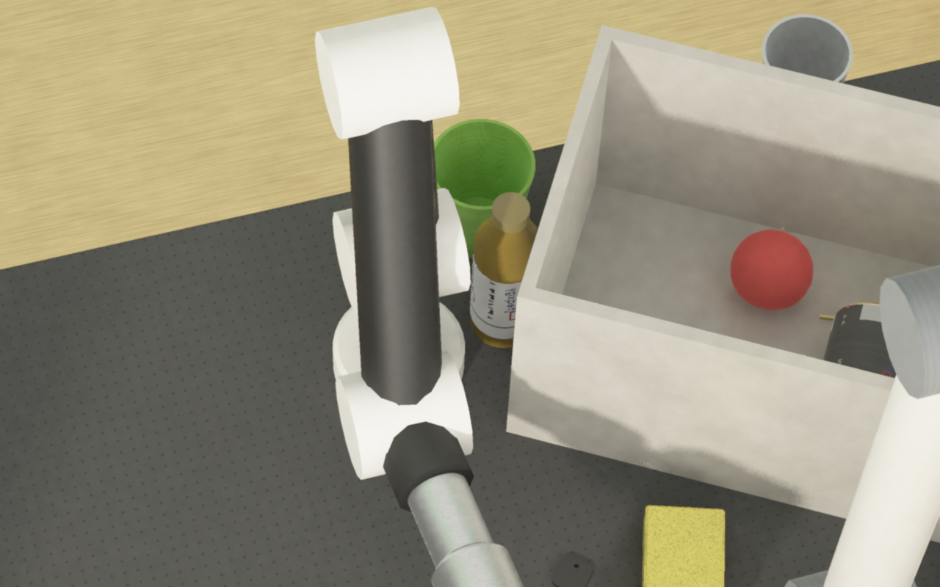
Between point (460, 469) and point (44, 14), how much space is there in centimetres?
149.2

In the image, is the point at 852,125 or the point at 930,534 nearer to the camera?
the point at 930,534

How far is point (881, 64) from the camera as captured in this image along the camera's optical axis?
13.234ft

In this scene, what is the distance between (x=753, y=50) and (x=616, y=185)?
3.585 ft

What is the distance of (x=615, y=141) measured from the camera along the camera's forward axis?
292.3cm

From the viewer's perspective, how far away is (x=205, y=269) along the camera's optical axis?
2937 millimetres

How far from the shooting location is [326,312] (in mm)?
2920

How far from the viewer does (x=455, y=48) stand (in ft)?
13.217

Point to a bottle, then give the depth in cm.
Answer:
[500,268], 280.1 cm

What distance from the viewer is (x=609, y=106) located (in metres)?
2.882

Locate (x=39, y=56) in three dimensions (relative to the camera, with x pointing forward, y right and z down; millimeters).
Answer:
(4007, -489, -270)

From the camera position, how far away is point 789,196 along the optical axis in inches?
115.05

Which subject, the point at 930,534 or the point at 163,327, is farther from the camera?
the point at 163,327

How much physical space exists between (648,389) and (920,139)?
0.983 feet

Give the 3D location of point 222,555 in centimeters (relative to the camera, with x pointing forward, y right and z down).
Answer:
(280.6, -19.7, 20.9)

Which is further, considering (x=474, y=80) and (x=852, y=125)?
(x=474, y=80)

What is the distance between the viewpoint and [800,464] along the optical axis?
9.125 feet

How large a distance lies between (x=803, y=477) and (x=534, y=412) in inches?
8.66
